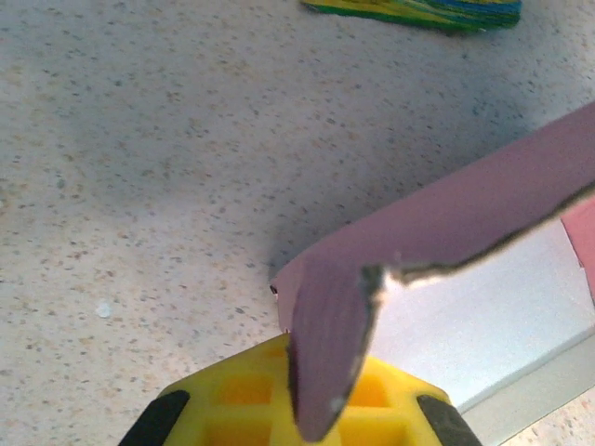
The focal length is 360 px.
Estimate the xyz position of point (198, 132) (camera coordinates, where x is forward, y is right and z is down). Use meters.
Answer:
(0.205, -0.056, -0.051)

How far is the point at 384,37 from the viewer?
0.741 feet

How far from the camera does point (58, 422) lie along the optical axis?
0.619 ft

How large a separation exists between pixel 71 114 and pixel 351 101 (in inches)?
6.26

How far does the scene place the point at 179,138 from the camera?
0.203 m

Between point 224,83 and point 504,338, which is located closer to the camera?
point 224,83

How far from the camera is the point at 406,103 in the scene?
0.227 meters

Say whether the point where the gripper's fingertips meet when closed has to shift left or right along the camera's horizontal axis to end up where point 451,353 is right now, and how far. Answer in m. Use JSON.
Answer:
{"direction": "right", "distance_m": 0.095}

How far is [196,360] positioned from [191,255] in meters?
0.059

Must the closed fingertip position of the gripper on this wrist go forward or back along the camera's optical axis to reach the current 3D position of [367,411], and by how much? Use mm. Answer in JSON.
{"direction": "back", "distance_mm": 35}

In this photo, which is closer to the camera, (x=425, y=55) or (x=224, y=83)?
(x=224, y=83)

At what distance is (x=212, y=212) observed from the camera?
205 millimetres

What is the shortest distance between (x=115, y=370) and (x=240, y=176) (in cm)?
12.6

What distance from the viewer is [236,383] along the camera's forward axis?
2.78 inches

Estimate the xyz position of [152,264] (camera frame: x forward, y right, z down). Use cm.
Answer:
(19.9, -8.0, 2.3)

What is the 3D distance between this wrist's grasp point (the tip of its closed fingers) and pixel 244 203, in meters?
0.128

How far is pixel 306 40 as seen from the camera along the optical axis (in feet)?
0.713

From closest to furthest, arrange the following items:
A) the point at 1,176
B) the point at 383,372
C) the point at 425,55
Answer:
1. the point at 383,372
2. the point at 1,176
3. the point at 425,55

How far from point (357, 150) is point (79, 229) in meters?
0.163

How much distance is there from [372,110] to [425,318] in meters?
0.133

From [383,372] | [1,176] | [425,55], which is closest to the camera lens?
[383,372]

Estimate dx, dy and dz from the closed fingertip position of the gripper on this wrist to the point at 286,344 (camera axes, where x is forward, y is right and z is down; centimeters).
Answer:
(-1.1, -0.4, -0.7)

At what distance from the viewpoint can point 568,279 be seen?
0.798ft

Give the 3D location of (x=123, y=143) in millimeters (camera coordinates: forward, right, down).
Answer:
(198, -96, -43)

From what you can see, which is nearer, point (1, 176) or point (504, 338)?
point (1, 176)

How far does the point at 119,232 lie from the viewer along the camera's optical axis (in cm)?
19.7

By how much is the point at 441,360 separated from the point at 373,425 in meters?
0.192
